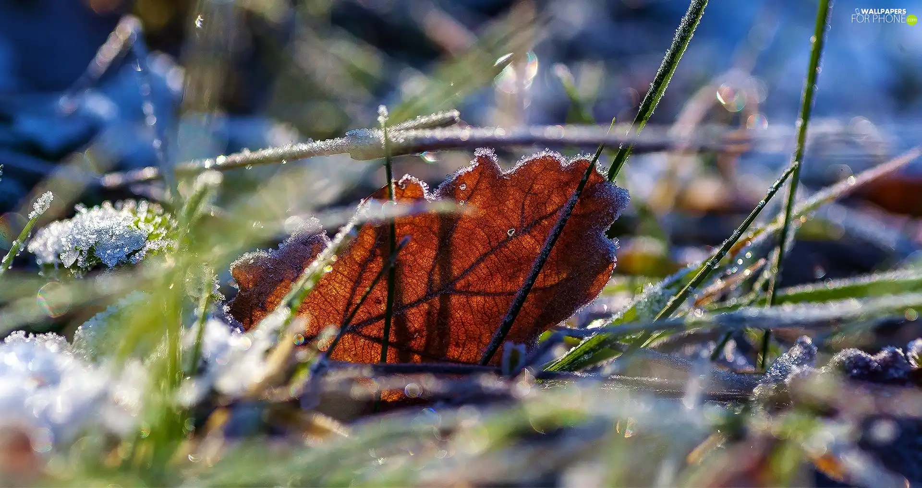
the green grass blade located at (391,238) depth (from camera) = 5.5 inches
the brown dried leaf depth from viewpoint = 5.9 inches
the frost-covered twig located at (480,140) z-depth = 6.0 inches
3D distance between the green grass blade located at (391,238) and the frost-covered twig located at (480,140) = 1.0 inches
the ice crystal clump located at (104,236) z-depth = 5.8 inches
